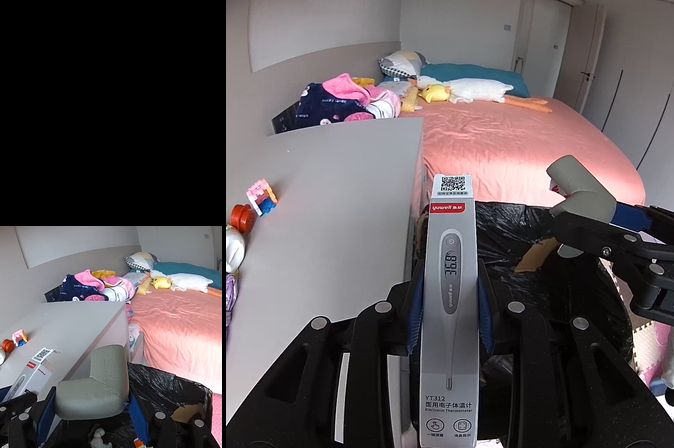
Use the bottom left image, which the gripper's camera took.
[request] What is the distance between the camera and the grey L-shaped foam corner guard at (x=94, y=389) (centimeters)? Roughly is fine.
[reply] 10 cm
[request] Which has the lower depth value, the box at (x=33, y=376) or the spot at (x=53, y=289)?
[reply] the box at (x=33, y=376)
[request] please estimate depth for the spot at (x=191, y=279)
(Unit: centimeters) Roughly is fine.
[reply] 127 cm
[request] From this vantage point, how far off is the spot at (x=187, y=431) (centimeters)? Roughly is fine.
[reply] 6 cm
